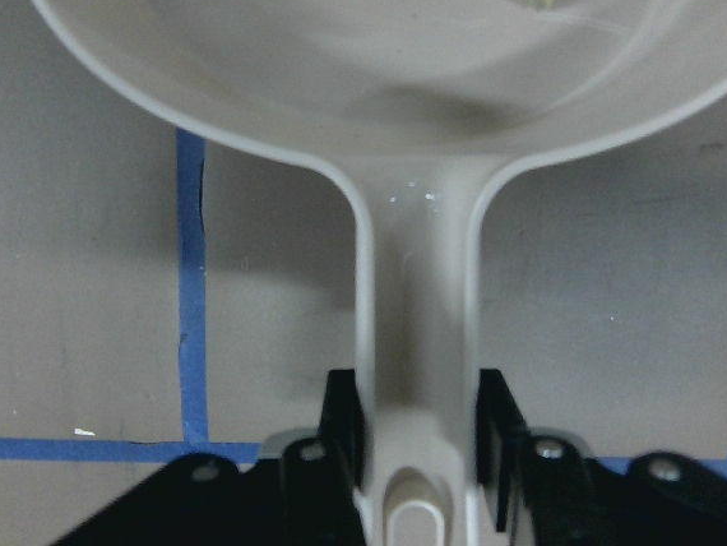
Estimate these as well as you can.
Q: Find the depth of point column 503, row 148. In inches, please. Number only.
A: 6.5
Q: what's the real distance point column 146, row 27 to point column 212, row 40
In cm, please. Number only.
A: 2.0
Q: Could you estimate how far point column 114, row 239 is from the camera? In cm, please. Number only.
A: 22.0
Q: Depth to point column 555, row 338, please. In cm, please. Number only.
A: 23.7
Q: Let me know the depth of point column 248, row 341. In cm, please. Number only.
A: 22.9
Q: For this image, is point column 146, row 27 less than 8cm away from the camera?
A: No.
